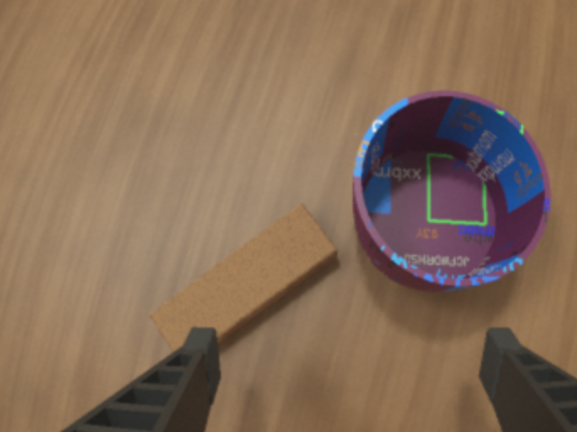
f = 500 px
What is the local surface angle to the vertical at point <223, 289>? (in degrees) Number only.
90
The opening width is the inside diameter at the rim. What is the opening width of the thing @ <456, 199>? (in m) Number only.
0.066
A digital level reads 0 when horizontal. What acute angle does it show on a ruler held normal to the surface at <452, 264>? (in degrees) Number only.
90
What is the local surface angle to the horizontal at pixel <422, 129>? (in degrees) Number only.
87
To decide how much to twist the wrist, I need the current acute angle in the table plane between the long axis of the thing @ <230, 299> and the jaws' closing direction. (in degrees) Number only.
37
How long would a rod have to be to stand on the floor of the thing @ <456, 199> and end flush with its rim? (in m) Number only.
0.049
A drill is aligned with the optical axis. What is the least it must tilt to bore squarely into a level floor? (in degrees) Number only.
14
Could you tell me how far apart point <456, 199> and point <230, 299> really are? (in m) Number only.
0.107
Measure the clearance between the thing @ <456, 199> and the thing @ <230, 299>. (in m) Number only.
0.010
